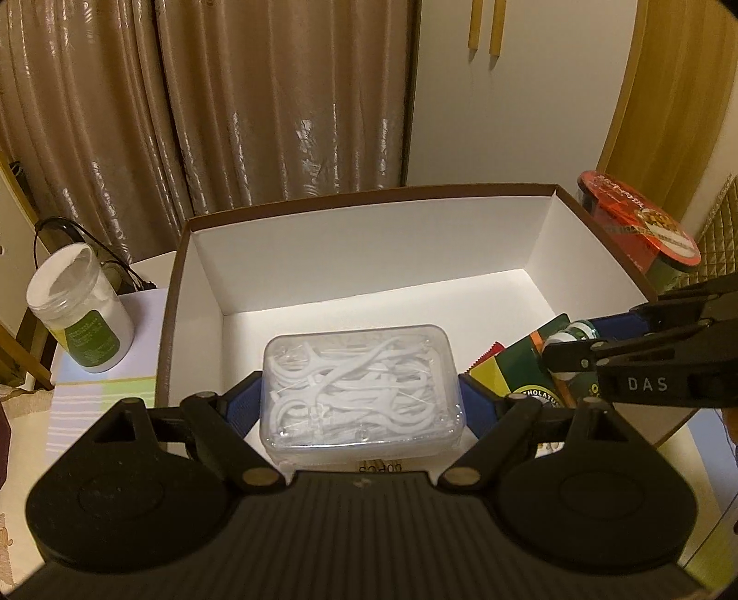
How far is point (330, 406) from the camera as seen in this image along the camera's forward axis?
0.423 ft

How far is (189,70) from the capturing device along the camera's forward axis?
0.803 meters

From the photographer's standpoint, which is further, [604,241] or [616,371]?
[604,241]

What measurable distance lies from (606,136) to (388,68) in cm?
79.5

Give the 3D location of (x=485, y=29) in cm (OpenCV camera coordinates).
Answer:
(27.5, -59.5, 56.5)

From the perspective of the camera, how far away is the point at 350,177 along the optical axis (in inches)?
49.69

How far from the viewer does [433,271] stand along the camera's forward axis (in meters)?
0.336

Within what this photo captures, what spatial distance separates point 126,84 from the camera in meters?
0.751

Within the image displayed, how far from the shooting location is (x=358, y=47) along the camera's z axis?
893 mm

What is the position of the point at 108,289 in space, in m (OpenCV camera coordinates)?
(-0.235, -0.005, 0.256)

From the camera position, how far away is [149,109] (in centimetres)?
81.4

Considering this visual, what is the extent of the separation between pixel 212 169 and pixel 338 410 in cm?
119.3

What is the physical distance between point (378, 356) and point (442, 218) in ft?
0.602

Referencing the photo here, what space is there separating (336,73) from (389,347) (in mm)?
1092

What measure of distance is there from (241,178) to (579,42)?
1.102 meters

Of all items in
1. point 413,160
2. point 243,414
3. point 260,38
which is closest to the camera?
point 243,414

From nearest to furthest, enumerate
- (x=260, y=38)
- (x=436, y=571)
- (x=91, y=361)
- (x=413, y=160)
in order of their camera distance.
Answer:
(x=436, y=571) → (x=91, y=361) → (x=260, y=38) → (x=413, y=160)

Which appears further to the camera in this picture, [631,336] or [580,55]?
[580,55]

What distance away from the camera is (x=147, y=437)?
67 mm

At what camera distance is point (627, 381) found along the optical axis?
11.5 cm

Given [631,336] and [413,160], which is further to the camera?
[413,160]

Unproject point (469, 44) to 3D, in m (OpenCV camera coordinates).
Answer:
(0.252, -0.591, 0.625)

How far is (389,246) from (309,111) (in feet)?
3.133
